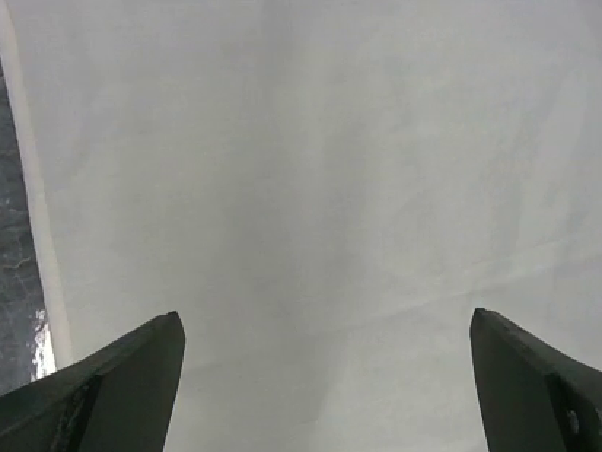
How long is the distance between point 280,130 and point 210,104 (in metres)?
0.045

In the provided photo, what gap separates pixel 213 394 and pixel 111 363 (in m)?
0.238

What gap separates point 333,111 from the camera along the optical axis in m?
0.371

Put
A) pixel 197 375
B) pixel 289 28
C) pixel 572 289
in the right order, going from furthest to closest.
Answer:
pixel 572 289 > pixel 289 28 > pixel 197 375

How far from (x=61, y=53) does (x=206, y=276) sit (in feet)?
0.484

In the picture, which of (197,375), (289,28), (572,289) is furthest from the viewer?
(572,289)

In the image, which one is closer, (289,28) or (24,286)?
(24,286)

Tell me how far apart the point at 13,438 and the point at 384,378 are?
12.35 inches

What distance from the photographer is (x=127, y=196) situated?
330 millimetres

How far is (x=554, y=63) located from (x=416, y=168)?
0.149m

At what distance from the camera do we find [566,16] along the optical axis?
1.428 feet

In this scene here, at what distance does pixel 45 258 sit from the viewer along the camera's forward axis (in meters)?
0.314

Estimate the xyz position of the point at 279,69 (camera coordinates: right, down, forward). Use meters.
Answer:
(-0.013, -0.098, 0.363)

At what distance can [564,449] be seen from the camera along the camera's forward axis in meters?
0.086

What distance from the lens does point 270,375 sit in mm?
343

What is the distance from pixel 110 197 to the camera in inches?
12.89

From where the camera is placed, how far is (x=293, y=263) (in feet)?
1.161

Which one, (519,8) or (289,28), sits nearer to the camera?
(289,28)

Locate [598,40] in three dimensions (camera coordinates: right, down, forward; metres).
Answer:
(0.235, -0.147, 0.442)

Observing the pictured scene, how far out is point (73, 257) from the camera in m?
0.319

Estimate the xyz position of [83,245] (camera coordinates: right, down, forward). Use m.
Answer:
(-0.119, 0.011, 0.321)

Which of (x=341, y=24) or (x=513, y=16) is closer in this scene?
(x=341, y=24)

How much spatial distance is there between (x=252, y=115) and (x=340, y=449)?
215 millimetres
